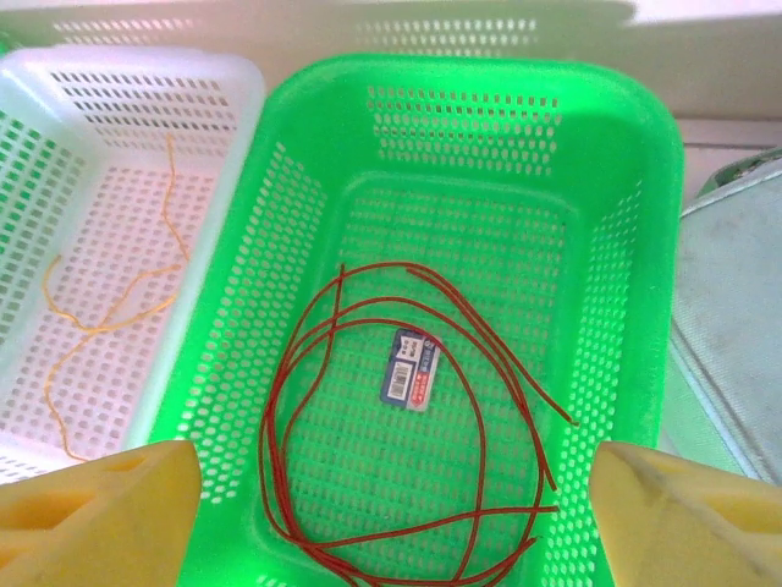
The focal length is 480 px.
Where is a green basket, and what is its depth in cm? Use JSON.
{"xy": [526, 177], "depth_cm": 36.1}
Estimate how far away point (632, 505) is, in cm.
8.0
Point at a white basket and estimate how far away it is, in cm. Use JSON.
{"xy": [91, 115], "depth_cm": 42.7}
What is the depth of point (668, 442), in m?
0.297
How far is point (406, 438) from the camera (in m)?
0.331
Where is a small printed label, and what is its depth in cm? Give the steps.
Position in the image: (413, 357)
Endpoints: (402, 406), (420, 333)
Span in pixels = √((420 − 402)² + (406 − 333)²) = 75 px
Physical span ≈ 5.3 cm
Distance = focal length × physical span / span in pixels = 480 × 5.3 / 75 = 33.9 cm
